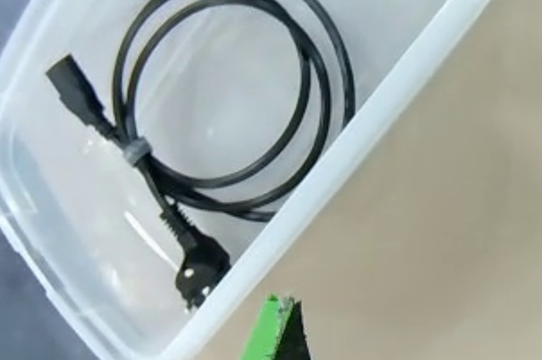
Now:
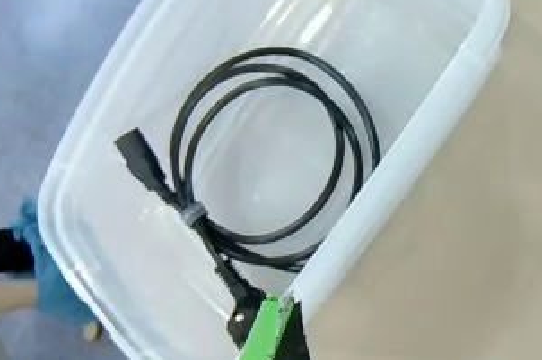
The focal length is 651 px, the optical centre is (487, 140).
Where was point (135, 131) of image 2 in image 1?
[68, 59]
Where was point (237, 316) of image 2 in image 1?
[187, 270]
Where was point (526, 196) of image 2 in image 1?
[519, 149]
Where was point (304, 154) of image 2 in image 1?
[266, 85]
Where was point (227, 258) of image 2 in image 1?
[174, 203]
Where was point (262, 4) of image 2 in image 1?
out of view
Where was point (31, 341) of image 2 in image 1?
out of view
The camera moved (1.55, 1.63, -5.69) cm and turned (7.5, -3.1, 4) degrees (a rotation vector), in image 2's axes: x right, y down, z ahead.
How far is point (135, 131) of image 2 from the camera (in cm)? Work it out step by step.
Match in image 1: (68, 59)
Lens distortion: too large to triangulate
Depth by eye ≈ 40.4 cm
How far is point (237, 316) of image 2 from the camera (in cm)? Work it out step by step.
Match in image 1: (187, 270)
Lens distortion: too large to triangulate
Depth by eye ≈ 41.5 cm
